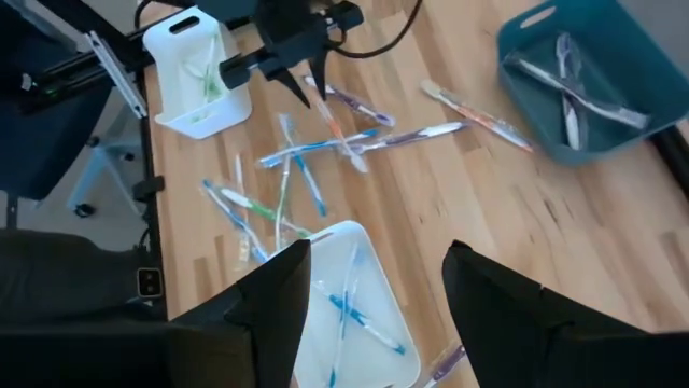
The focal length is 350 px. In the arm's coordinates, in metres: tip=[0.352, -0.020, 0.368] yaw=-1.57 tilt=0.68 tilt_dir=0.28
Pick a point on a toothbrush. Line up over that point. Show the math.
Toothbrush: at (496, 125)
Where the gripper would land: (415, 289)
Gap right in the image ≈ 0.125 m
Gap up in the image ≈ 0.221 m
Image right, in the arm's axes = (cos(yaw), sin(yaw)) = (cos(-1.57), sin(-1.57)) = (0.001, -1.000)
Image up, in the arm's axes = (-sin(yaw), cos(yaw)) = (1.000, 0.001)
Move = gap right × image right + gap up × image up = 0.125 × (0.001, -1.000) + 0.221 × (1.000, 0.001) = (0.221, -0.125) m
Target = tip + move = (0.352, -0.020) + (0.221, -0.125) = (0.573, -0.145) m
Length of the move = √(0.221² + (-0.125)²) = 0.254 m
Already lined up (within 0.02 m)? 0.254 ≥ 0.02, so no
